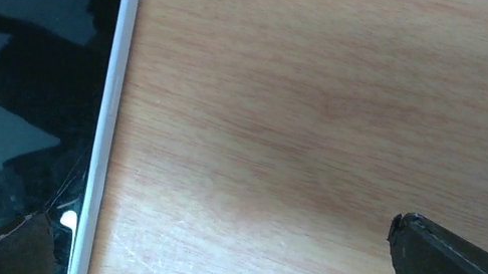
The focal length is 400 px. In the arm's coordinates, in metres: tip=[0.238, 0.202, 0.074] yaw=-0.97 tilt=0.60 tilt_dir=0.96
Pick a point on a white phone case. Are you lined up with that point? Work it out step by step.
White phone case: at (78, 263)
Where the gripper would land if it went straight down: (259, 196)
Error right in the picture ~ -0.075 m
Error up in the picture ~ -0.030 m
Picture right, in the arm's axes = (cos(yaw), sin(yaw)) = (cos(-0.97), sin(-0.97)) = (0.565, -0.825)
Picture up, in the arm's axes = (-sin(yaw), cos(yaw)) = (0.825, 0.565)
Move = error right * picture right + error up * picture up = -0.075 * (0.565, -0.825) + (-0.030) * (0.825, 0.565) = (-0.067, 0.045) m
Target = tip + move = (0.238, 0.202) + (-0.067, 0.045) = (0.171, 0.247) m
Distance to move = sqrt((-0.067)**2 + 0.045**2) = 0.081 m
Lined up (within 0.02 m)? 0.081 >= 0.02, so no
